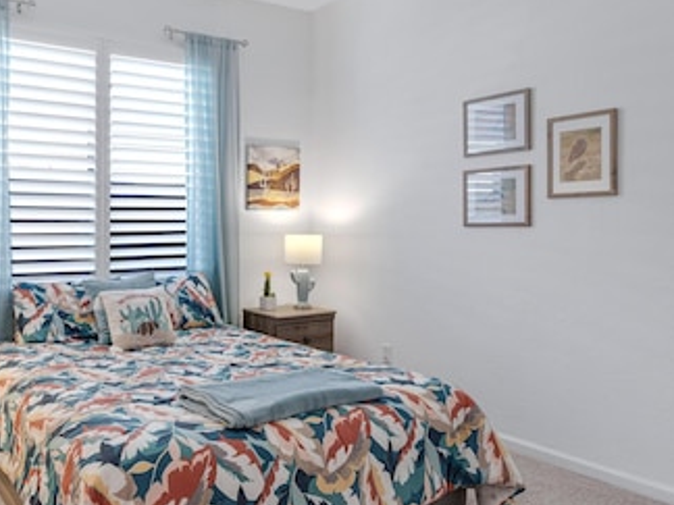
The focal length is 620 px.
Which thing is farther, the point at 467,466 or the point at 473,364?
the point at 473,364

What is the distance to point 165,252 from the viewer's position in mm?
4270

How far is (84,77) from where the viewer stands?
3.84 metres

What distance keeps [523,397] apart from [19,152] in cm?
338

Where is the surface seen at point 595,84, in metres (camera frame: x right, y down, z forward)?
(1.32, -0.89, 3.54)

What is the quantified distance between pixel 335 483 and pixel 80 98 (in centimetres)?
294

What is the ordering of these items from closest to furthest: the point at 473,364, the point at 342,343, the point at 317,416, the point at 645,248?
1. the point at 317,416
2. the point at 645,248
3. the point at 473,364
4. the point at 342,343

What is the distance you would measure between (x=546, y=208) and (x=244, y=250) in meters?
2.15

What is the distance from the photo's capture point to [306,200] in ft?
17.0

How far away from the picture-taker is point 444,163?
14.0ft

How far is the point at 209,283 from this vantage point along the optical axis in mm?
4394

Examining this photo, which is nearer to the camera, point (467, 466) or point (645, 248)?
point (467, 466)

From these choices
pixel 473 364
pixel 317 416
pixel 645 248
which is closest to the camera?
pixel 317 416

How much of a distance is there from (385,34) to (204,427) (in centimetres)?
342

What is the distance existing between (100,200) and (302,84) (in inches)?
81.3

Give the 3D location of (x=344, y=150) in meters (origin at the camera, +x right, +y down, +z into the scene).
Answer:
(0.03, -0.81, 4.96)

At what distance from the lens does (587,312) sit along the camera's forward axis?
3617 millimetres

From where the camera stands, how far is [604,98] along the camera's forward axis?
3.51 metres

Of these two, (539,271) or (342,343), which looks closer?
(539,271)

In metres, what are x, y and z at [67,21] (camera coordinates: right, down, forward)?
(-1.77, -1.52, 3.77)

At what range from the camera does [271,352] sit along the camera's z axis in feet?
10.8

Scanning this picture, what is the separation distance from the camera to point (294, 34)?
507 centimetres

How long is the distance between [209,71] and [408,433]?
3041 mm
